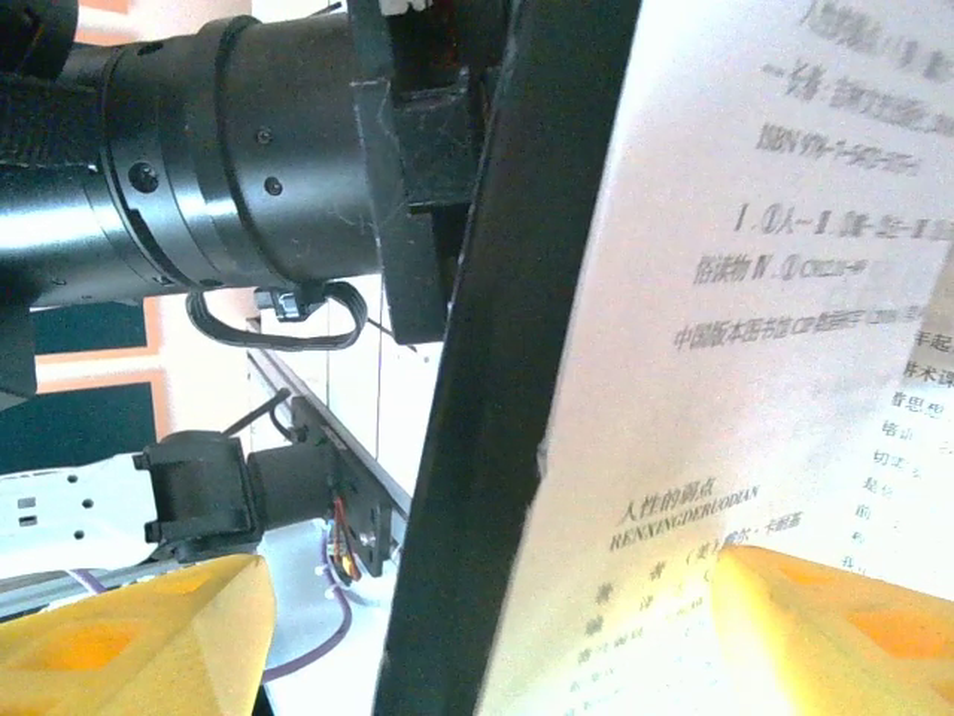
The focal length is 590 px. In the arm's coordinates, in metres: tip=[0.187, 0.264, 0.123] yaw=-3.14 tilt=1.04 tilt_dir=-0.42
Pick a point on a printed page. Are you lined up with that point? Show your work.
Printed page: at (810, 111)
Going straight down, the gripper lands at: (841, 467)
Offset right in the image ≈ 0.034 m, ignoring height (the point only appears left of the landing spot because of the viewpoint)
Offset up in the image ≈ 0.066 m
Image right, in the arm's axes = (cos(yaw), sin(yaw)) = (cos(-3.14), sin(-3.14)) = (-1.000, -0.002)
Image up, in the arm's axes = (-sin(yaw), cos(yaw)) = (0.002, -1.000)
Move = offset right × image right + offset up × image up = 0.034 × (-1.000, -0.002) + 0.066 × (0.002, -1.000) = (-0.034, -0.066) m
Target = tip + move = (0.187, 0.264) + (-0.034, -0.066) = (0.153, 0.198) m
Distance to move = √((-0.034)² + (-0.066)²) = 0.074 m
Lined up (within 0.02 m)? 0.074 ≥ 0.02, so no
